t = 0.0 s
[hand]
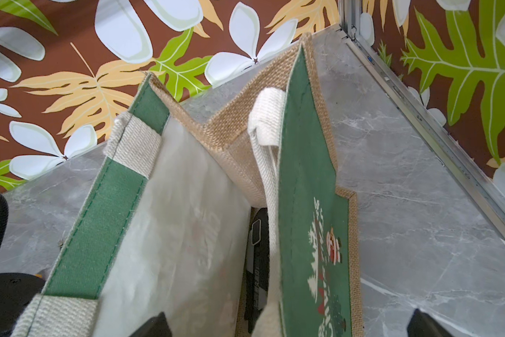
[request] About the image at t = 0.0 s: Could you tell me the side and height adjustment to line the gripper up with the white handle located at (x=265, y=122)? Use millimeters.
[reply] Left by 10 mm; up by 56 mm.
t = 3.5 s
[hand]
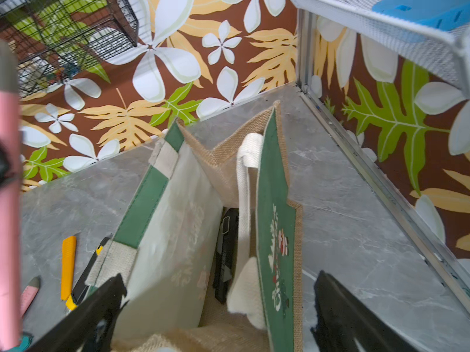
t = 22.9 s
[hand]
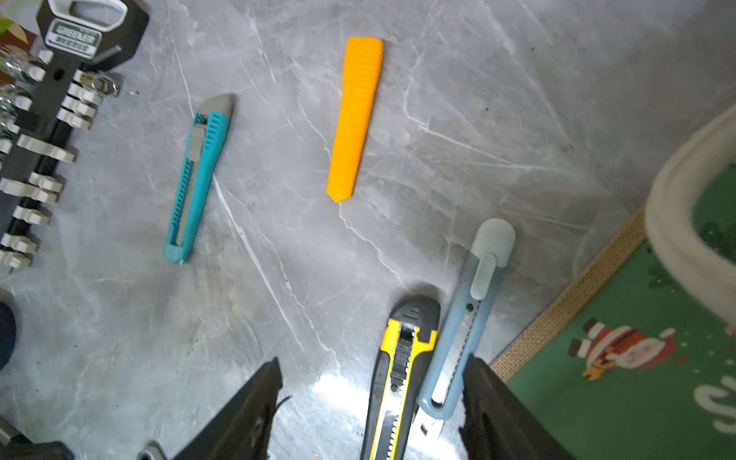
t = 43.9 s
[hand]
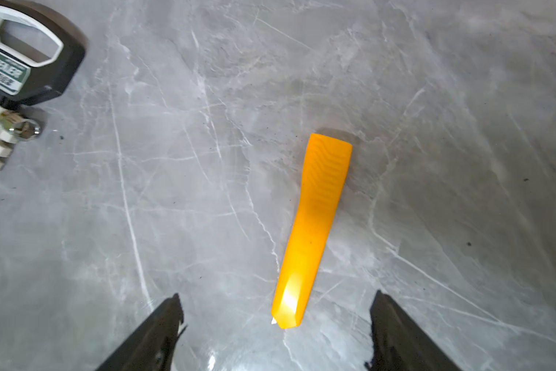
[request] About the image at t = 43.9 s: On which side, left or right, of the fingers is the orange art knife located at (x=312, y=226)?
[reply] Right.
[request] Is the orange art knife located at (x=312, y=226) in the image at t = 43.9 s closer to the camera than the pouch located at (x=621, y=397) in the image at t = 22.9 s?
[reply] No.
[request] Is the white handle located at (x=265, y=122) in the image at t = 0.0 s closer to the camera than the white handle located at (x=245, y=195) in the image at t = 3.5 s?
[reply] Yes.
